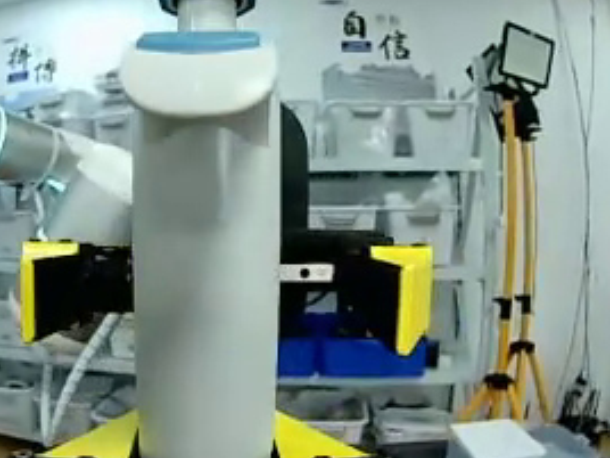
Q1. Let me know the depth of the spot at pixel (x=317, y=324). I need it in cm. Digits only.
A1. 218.3

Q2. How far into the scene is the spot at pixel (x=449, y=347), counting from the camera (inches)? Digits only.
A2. 89.3

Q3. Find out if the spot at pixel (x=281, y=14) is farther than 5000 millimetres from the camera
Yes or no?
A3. No.

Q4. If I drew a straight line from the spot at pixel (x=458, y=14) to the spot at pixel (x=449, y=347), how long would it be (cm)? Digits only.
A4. 174.6

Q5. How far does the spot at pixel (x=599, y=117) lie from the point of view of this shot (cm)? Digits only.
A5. 236.5

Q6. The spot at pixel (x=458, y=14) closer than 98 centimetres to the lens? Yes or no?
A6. No.

